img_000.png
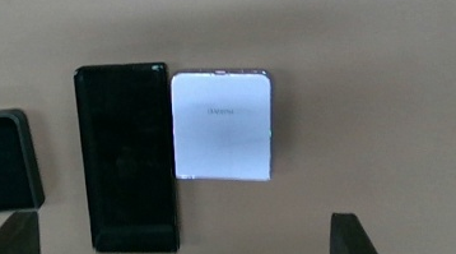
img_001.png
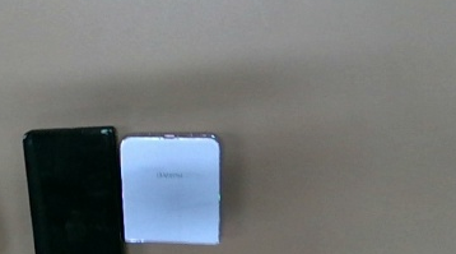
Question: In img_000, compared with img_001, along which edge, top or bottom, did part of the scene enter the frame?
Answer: Bottom.

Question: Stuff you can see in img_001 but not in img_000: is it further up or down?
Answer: Up.

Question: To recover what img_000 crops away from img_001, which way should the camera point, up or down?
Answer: Up.

